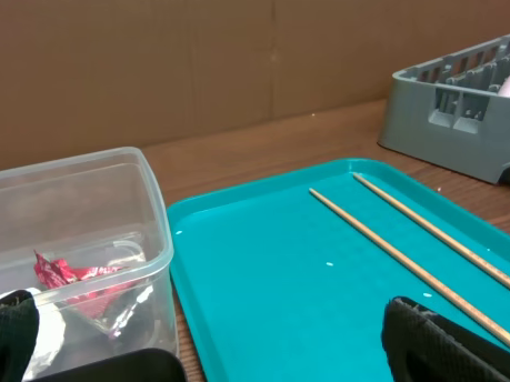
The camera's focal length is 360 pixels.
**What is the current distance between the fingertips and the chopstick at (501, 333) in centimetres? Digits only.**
28

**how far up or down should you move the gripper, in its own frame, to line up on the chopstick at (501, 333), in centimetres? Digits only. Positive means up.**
-14

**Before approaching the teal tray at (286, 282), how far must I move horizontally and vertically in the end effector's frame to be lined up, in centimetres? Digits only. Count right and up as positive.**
(7, -15)

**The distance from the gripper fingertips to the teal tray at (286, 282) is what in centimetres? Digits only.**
25

